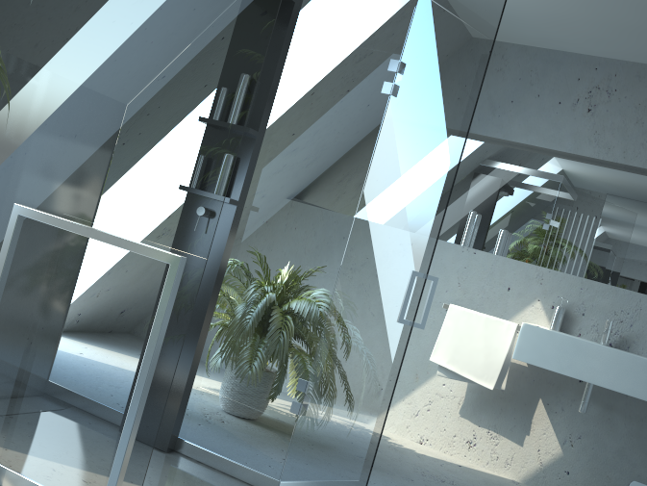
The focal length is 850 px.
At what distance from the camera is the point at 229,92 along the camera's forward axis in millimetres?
2463

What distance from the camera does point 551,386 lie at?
496 cm

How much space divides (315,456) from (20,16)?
5.88ft

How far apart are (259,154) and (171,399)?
1079mm

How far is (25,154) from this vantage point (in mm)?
2731

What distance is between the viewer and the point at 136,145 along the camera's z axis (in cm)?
257

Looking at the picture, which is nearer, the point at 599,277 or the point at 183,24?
the point at 183,24

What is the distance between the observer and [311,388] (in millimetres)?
3264

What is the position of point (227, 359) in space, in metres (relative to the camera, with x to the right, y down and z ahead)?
(-0.40, 0.48, 3.50)

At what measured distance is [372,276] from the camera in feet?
9.46

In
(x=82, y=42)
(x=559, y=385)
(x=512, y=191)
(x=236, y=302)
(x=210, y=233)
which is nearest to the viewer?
(x=210, y=233)

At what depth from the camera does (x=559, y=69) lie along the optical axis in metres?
5.14

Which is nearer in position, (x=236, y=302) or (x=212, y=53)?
(x=212, y=53)

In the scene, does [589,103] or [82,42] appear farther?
[589,103]

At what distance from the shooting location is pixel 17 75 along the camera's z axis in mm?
2781

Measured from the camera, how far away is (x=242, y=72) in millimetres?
2452

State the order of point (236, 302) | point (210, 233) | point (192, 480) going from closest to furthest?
point (210, 233), point (192, 480), point (236, 302)

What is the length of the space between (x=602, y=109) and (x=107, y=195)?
134 inches

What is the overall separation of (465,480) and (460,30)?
2731 millimetres

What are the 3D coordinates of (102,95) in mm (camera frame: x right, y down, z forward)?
(-693, -461, 2638)

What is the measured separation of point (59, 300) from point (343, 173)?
50.1 inches

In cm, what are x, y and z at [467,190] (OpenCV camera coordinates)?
(90, -33, 539)

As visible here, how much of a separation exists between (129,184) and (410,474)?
8.09ft
